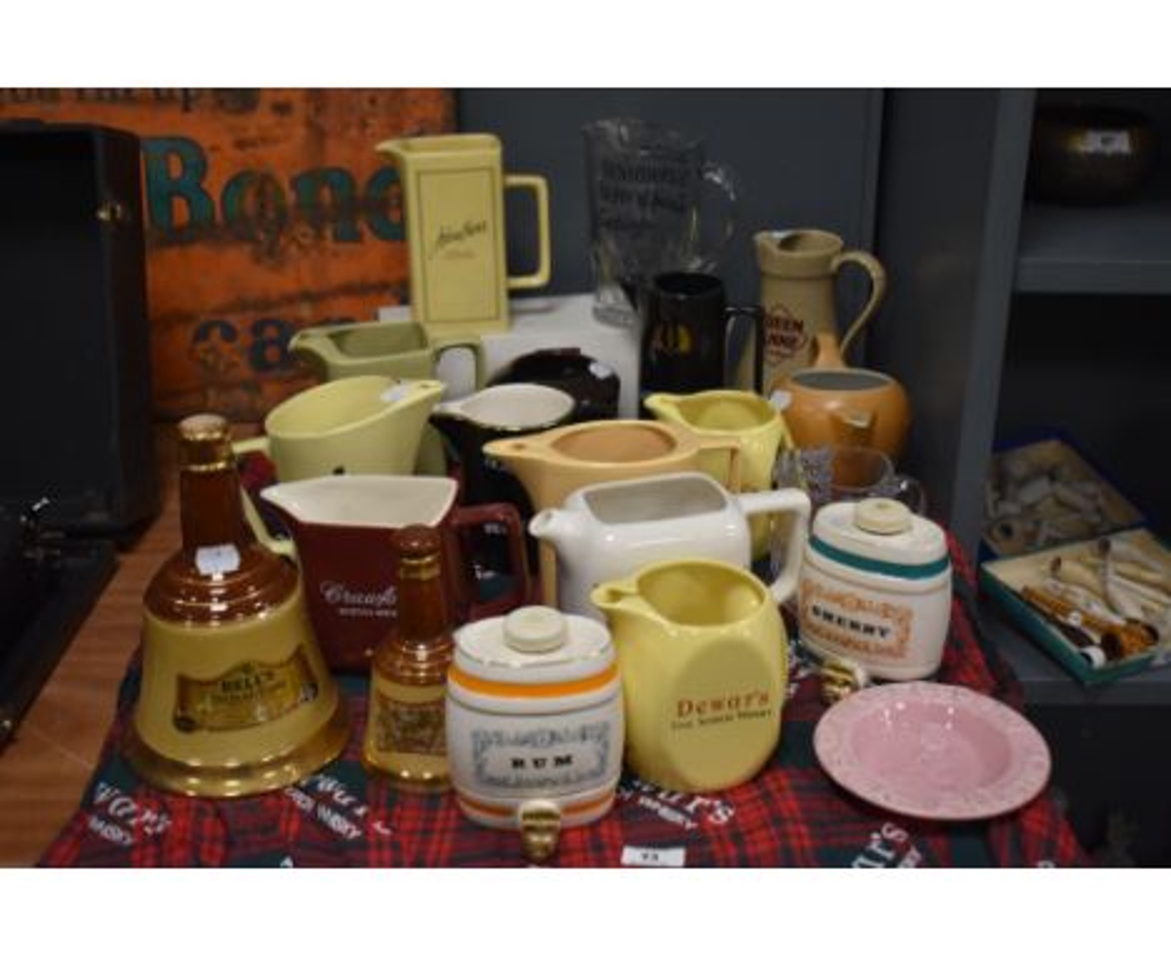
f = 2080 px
The image puts the pink ceramic plate located at [932, 752] at a depth of 4.7 ft.
From where the picture was taken, the bell's whisky bell decanter located at [228, 646] is about 4.5 ft away.
The image puts the cream ceramic jug located at [659, 531] at a depth of 4.7 ft.
The z-distance from the camera to the ceramic barrel shaped container located at [534, 722] is 4.3 ft.
Measured from the camera, the closer of the spot at [496, 481] and the spot at [616, 249] is the spot at [496, 481].
The camera is separated from the spot at [118, 551] by 5.8 ft.
The camera's distance to the spot at [334, 574] comes out to 4.8 ft.
As the crow flies, the ceramic barrel shaped container located at [534, 722] to the pink ceramic plate located at [932, 752] is 1.0 ft.
